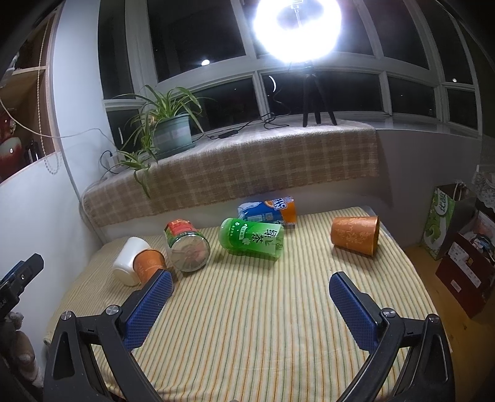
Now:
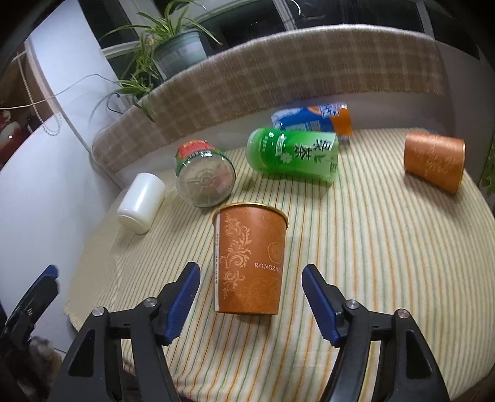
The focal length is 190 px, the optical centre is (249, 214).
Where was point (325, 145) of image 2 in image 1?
[273, 233]
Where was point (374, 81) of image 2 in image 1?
[318, 175]
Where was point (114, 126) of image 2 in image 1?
[108, 186]
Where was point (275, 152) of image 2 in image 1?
[239, 237]
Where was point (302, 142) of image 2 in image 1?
[257, 231]
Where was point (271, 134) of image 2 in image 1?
[237, 224]
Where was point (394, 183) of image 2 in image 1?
[323, 254]
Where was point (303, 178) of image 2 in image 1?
[258, 255]
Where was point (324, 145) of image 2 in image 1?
[271, 233]
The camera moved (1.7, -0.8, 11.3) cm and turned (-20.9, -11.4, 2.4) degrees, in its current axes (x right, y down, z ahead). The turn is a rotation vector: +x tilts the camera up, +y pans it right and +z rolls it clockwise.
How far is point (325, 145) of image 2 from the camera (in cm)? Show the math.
Same point in image 1: (273, 233)
Lens distortion: too large to triangulate
Depth by eye ≈ 19.5 cm
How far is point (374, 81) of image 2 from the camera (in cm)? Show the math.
Same point in image 1: (318, 175)
Lens distortion: too large to triangulate
Depth by eye ≈ 22.1 cm
